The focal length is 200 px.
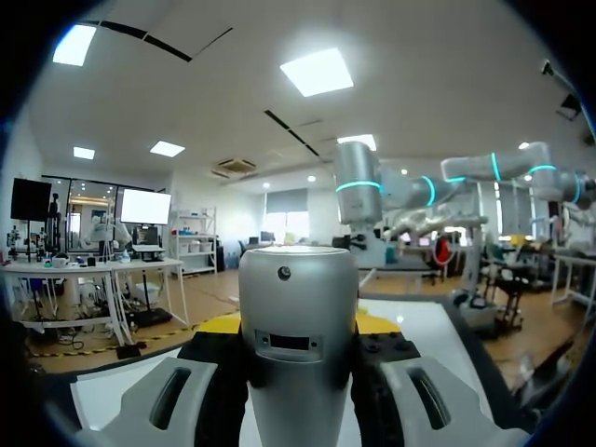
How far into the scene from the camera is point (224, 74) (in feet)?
4.783

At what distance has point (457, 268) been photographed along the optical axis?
11.827 feet

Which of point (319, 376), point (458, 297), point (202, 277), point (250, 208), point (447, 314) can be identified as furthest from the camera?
point (250, 208)

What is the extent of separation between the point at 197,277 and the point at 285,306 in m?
4.783

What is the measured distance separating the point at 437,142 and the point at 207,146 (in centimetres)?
412.3

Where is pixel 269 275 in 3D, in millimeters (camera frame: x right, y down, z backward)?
(-12, 16, -70)

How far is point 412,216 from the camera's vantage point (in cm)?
156.0

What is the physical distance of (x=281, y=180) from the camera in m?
5.019

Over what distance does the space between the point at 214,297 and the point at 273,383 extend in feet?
10.838

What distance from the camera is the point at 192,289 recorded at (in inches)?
123.06

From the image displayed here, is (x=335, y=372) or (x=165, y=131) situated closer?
(x=335, y=372)

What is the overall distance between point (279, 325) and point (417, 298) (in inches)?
31.74

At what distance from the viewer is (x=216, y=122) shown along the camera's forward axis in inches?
93.08

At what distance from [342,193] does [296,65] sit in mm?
1759

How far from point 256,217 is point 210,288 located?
125.70 inches

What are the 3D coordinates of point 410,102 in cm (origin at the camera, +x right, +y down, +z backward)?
(135.2, -160.2, -182.2)

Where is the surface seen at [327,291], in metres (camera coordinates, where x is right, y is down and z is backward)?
(0.009, 0.022, -0.069)

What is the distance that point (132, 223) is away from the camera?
4.972 ft

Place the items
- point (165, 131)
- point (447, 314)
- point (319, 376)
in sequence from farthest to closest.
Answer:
1. point (165, 131)
2. point (447, 314)
3. point (319, 376)

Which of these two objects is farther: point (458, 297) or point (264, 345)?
point (458, 297)

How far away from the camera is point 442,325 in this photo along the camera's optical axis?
413 mm

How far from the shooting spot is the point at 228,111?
2137 mm

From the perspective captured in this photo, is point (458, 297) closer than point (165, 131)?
Yes
